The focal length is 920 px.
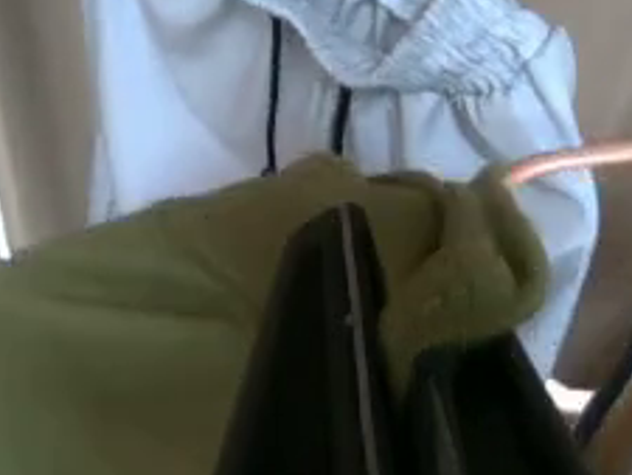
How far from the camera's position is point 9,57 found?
756 mm

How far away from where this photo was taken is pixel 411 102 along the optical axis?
412mm

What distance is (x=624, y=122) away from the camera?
0.891 m

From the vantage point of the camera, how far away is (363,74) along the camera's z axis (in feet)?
1.310

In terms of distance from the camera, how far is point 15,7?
0.729 m

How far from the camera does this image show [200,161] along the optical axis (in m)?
0.644

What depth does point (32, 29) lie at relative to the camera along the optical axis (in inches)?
29.60
